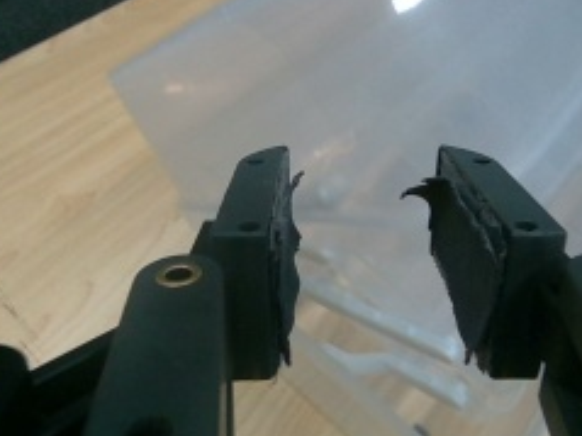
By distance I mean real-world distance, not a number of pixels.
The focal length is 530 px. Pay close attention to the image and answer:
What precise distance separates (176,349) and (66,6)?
1768mm

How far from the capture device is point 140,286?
0.074m

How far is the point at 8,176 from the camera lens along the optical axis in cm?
42.1

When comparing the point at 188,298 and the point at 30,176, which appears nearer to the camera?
the point at 188,298

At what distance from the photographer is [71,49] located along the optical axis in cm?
50.3

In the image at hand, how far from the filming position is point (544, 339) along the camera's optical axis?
0.080m

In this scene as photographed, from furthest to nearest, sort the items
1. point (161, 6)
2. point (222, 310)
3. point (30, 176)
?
point (161, 6)
point (30, 176)
point (222, 310)

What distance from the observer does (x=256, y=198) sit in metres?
0.091

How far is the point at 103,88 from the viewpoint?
1.560ft

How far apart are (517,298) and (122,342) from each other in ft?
0.187

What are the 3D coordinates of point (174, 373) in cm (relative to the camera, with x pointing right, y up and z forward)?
(-1.3, -1.7, 5.9)

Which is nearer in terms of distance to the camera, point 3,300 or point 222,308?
point 222,308

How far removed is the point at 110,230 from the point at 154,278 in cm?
33.8

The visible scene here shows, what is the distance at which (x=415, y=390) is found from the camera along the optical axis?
0.331 m

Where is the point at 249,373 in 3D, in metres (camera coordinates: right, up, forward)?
(-0.007, -0.025, 0.087)

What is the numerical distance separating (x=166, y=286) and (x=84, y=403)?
0.017 meters

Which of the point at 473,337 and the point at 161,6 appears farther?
the point at 161,6

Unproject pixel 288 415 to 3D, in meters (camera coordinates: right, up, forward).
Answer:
(-0.001, -0.119, 0.324)

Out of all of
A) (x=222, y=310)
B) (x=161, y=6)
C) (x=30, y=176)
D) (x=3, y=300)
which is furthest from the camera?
(x=161, y=6)

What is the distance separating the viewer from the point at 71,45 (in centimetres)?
50.8

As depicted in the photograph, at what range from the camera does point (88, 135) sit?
0.445 meters

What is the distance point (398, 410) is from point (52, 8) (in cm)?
163.6

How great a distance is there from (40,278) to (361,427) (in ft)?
0.775
